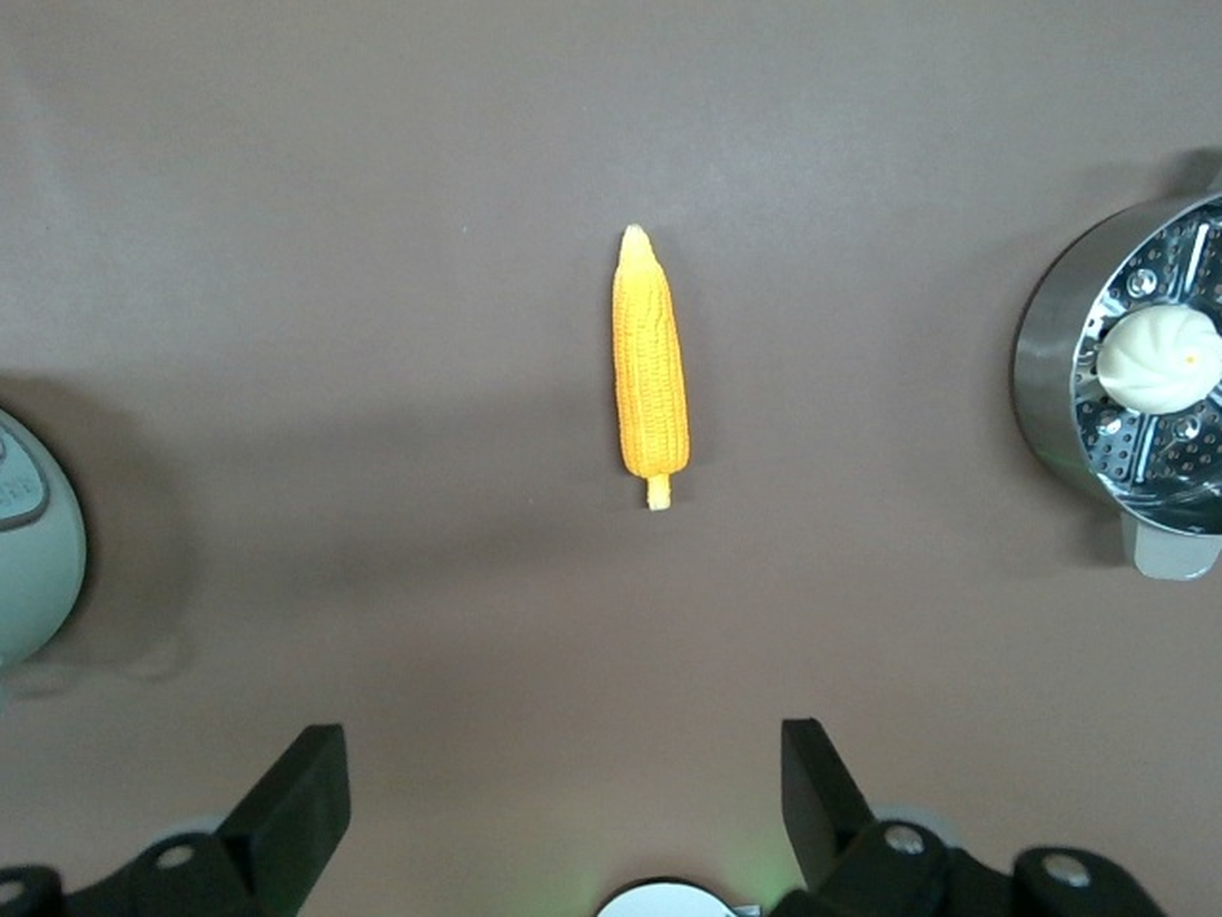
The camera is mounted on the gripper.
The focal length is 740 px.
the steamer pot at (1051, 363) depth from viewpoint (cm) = 51.7
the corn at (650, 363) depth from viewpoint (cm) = 52.9
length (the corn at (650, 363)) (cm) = 21.0
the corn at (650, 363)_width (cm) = 5.0
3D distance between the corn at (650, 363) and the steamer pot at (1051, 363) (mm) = 283
